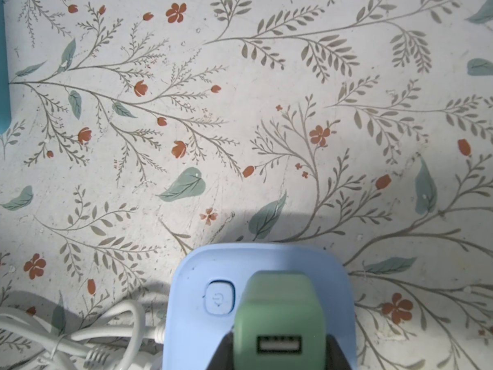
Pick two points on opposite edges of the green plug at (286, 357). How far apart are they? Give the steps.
True size ≈ 2.6 cm
Opposite edges: (232, 357), (326, 357)
Size in pixels = 326 - 232 = 94 px
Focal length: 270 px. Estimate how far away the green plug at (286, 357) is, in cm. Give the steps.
Distance from the camera = focal length * true size / size in pixels = 270 * 2.6 / 94 = 7.5 cm
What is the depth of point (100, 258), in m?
0.188
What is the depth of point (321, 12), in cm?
18.9
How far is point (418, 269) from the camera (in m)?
0.157
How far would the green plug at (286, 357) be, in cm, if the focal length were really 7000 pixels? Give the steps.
Distance from the camera = focal length * true size / size in pixels = 7000 * 2.6 / 94 = 193.6 cm
